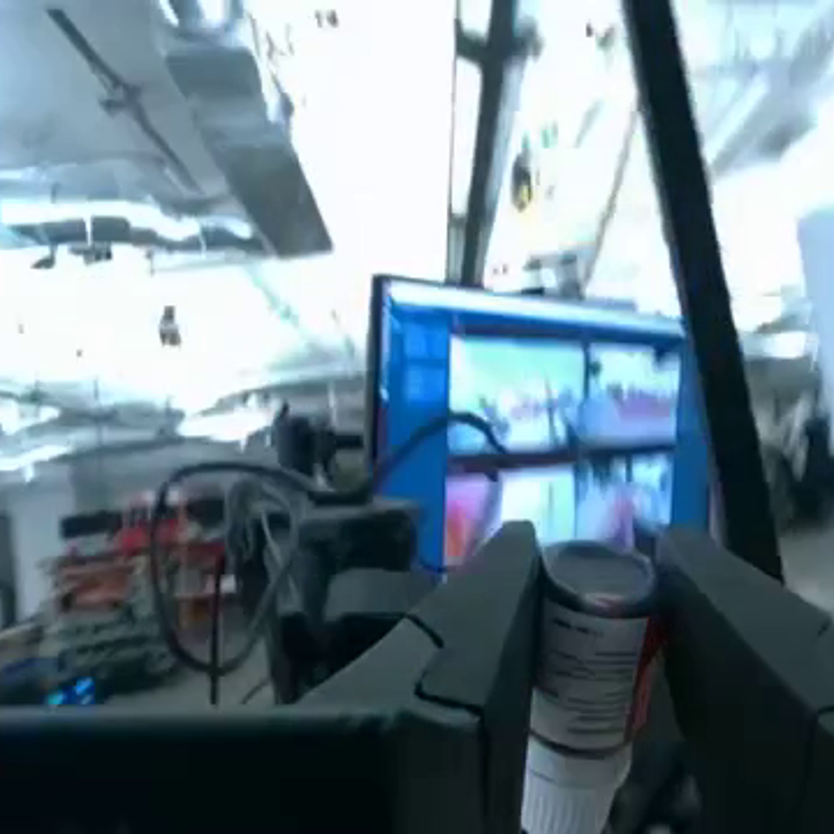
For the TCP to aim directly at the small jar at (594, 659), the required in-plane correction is two millimetres left and five millimetres down.
